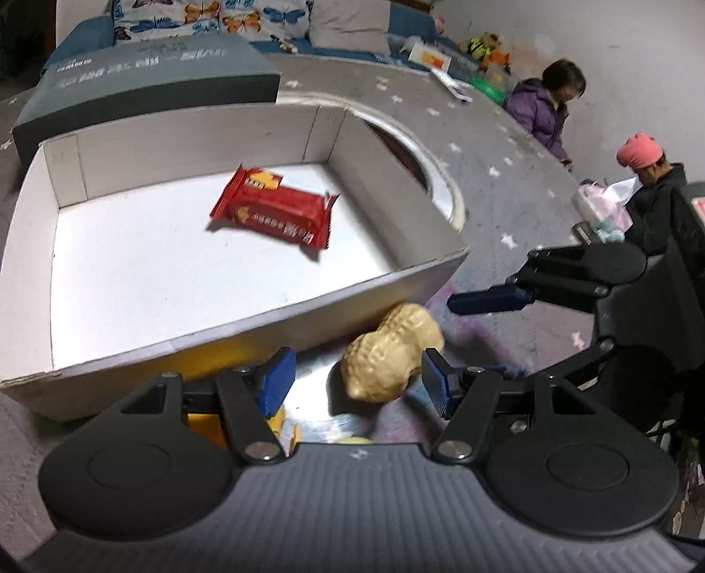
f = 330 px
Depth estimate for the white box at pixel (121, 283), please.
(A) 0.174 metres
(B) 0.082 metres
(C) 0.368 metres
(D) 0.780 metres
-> A
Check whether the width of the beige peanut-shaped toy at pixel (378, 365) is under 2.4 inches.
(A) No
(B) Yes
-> B
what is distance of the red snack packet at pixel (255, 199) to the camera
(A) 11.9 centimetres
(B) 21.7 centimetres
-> B
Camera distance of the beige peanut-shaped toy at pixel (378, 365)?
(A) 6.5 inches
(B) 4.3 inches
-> A
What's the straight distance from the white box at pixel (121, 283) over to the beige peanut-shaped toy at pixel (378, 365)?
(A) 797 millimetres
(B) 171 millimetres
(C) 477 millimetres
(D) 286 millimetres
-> B
